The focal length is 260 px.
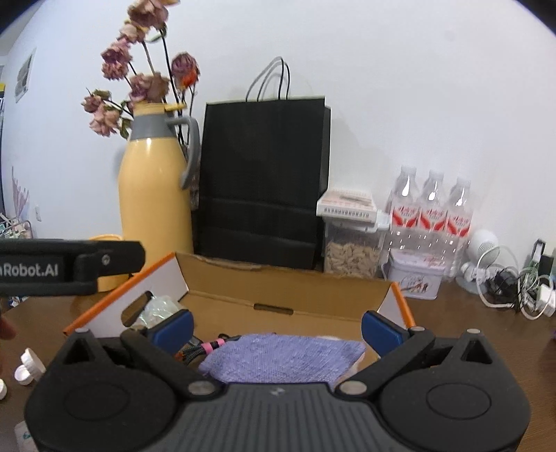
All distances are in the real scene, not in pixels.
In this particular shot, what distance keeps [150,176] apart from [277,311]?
296 mm

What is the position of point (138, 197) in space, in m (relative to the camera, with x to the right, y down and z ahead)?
(-0.235, -0.089, 0.381)

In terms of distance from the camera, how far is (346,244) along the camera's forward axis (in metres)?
0.44

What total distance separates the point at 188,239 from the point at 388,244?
387mm

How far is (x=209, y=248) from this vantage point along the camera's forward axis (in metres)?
0.55

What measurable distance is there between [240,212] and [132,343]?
0.44 metres

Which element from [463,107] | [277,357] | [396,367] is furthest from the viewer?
[463,107]

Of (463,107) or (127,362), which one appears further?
(463,107)

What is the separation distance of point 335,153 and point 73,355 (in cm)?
54.7

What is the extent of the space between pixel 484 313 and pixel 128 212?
0.68 metres

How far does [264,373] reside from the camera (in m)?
0.20

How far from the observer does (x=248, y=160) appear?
46.7cm

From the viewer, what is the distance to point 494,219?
435mm

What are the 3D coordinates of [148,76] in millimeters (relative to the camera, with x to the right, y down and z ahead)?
(-247, -331, 363)

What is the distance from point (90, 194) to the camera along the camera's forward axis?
79.7cm

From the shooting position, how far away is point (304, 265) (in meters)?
0.48

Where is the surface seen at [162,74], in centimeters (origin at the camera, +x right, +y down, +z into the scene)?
(-32.9, -50.1, 55.3)

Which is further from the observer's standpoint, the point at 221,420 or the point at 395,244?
the point at 395,244

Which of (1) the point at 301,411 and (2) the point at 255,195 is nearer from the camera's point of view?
(1) the point at 301,411

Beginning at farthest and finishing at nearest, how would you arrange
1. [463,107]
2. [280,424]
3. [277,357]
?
[463,107]
[277,357]
[280,424]

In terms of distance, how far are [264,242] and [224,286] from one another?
0.15 meters

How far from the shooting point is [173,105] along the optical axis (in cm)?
36.3

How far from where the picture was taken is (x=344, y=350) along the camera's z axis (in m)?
0.20
